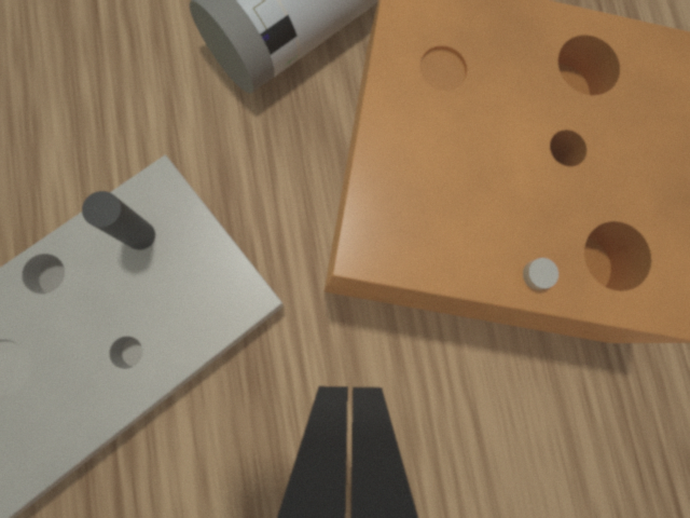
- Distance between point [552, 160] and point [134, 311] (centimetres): 21.6
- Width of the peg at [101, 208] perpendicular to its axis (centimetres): 1.5
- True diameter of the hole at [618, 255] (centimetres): 3.3
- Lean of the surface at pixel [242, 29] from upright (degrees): 64
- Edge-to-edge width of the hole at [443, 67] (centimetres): 2.3
